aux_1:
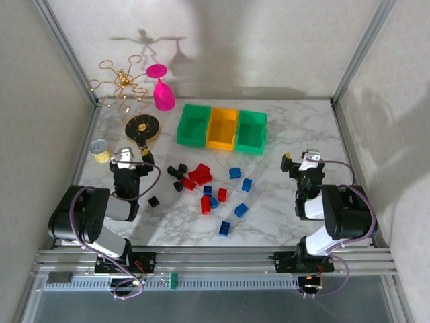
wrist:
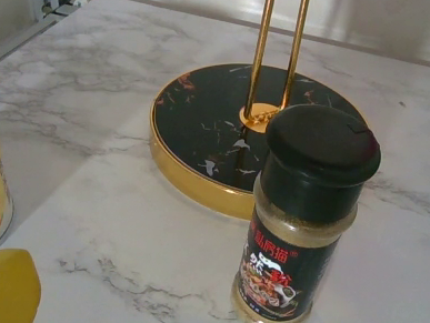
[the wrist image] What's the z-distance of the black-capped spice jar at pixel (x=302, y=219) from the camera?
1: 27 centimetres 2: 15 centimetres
2: 15 centimetres
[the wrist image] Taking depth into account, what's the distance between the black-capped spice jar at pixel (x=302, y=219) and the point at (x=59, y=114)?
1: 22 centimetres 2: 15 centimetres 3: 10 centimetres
1: 22 centimetres
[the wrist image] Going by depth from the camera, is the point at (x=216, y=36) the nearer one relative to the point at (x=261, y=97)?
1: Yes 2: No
2: No
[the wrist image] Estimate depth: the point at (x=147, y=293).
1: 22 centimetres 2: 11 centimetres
1: 22 centimetres
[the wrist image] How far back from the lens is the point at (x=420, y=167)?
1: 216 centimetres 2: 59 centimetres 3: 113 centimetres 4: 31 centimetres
4: 31 centimetres
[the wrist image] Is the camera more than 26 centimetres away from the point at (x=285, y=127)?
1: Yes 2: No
2: No
